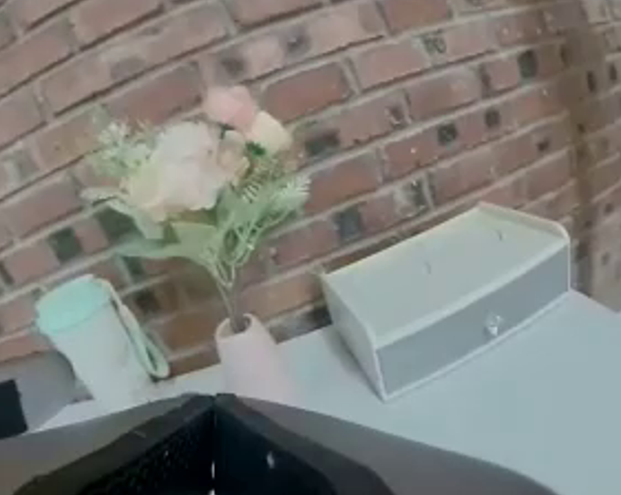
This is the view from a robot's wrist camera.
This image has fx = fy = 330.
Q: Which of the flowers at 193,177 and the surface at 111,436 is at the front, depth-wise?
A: the surface at 111,436
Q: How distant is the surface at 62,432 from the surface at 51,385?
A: 22 mm
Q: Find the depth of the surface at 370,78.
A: 398 mm
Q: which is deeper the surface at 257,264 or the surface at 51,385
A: the surface at 257,264
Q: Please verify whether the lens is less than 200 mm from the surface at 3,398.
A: yes
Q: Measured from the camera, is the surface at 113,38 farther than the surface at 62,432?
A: yes
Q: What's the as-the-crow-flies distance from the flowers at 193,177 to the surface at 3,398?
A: 173 mm
